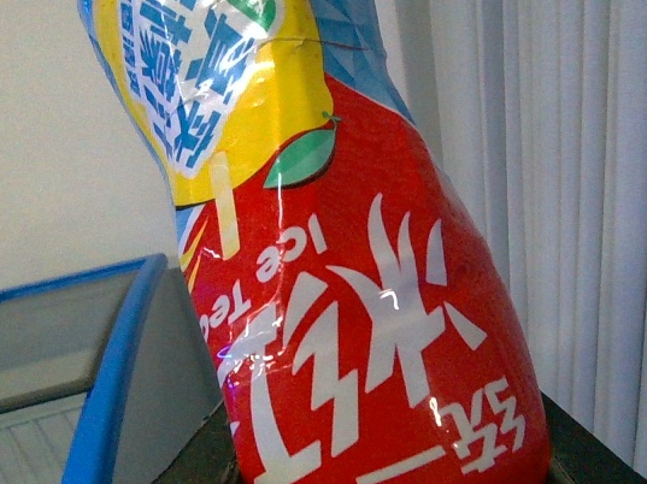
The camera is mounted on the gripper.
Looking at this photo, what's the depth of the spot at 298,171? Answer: 0.064 m
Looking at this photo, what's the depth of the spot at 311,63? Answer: 0.066 m
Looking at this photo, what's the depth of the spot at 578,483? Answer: 0.062 m
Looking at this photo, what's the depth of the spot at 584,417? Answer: 0.472 m
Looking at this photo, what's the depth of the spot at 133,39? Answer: 0.077 m
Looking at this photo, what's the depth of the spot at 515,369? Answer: 0.065 m
